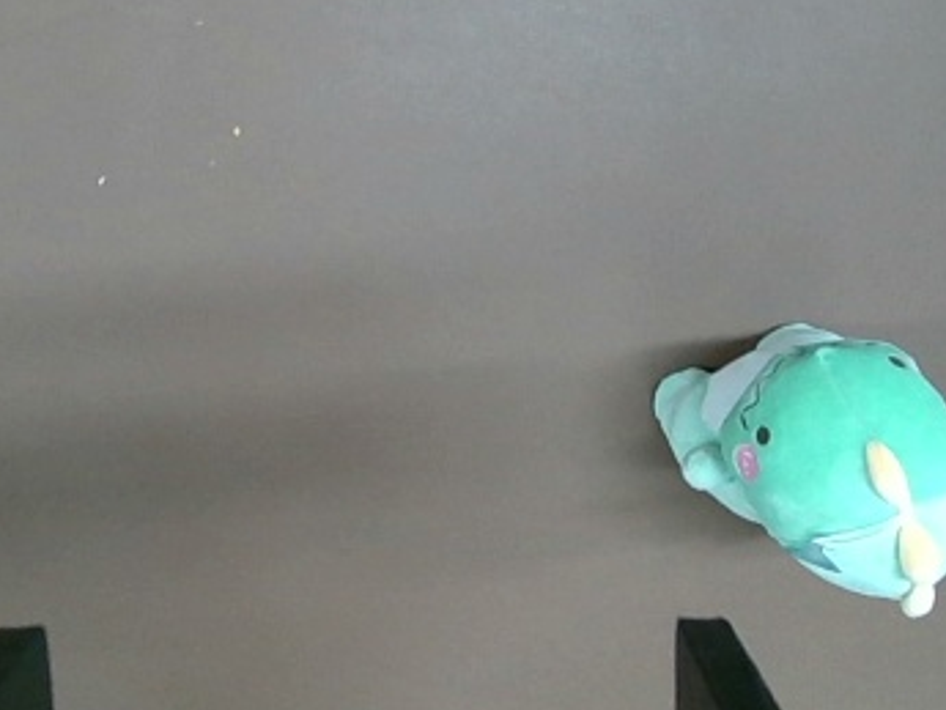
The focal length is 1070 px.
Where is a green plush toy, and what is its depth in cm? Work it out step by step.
Position in the image: (826, 470)
Edge pixels: (768, 532), (899, 349)
Size in pixels = sqrt((899 - 768)**2 + (532 - 349)**2) = 225 px
Physical size ~ 9.8 cm
Depth = focal length * physical size / size in pixels = 1070 * 9.8 / 225 = 46.6 cm
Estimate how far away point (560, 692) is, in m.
0.64
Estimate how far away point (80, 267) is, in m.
0.60
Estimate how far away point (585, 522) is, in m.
0.62
